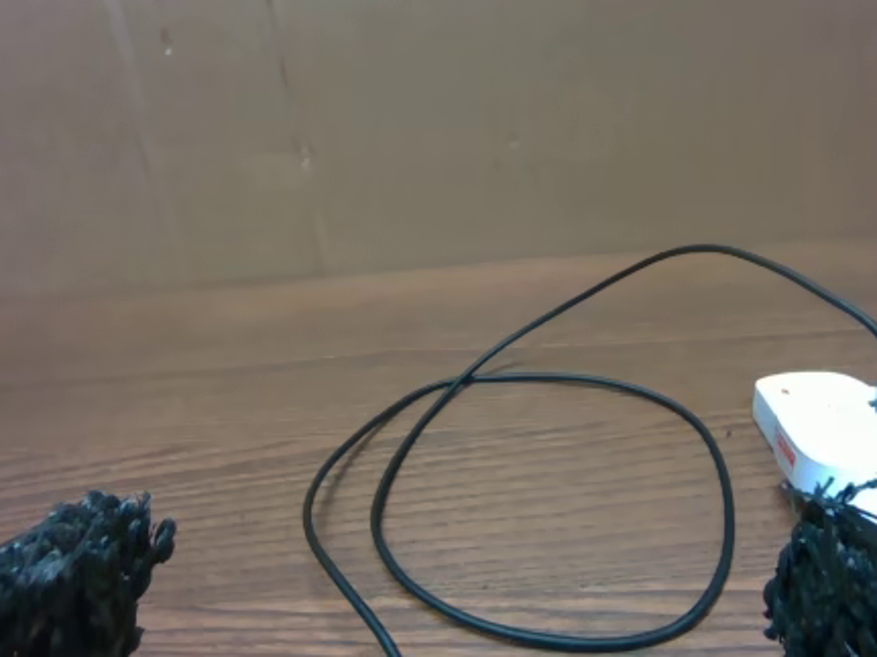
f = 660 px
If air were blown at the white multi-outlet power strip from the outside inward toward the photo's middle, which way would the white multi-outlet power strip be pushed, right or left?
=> Left
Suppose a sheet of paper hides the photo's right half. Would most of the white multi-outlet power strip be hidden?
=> Yes
